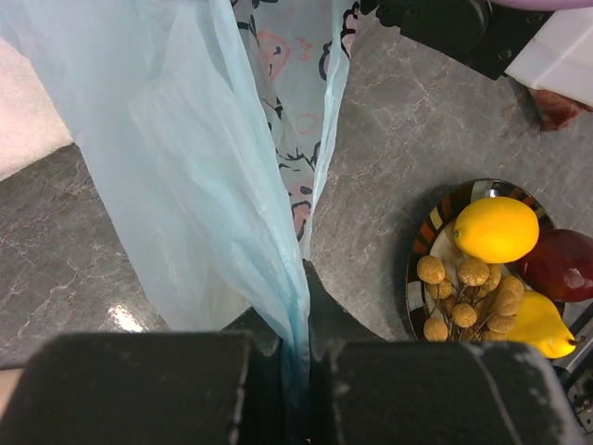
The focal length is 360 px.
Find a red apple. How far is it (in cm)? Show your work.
Location: (557, 268)
Endpoints: (555, 229), (555, 299)
Size in pixels = 299 − 229 = 70 px
True size ≈ 7.3 cm
Depth = focal length × true size ÷ size in pixels = 360 × 7.3 ÷ 70 = 37.5 cm
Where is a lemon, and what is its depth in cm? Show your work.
Location: (497, 229)
Endpoints: (454, 230), (538, 230)
Size in pixels = 538 − 454 = 84 px
True size ≈ 8.1 cm
Depth = focal length × true size ÷ size in pixels = 360 × 8.1 ÷ 84 = 34.7 cm
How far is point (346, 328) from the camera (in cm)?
8.4
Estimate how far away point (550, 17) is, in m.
0.148
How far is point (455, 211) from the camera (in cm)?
38.0
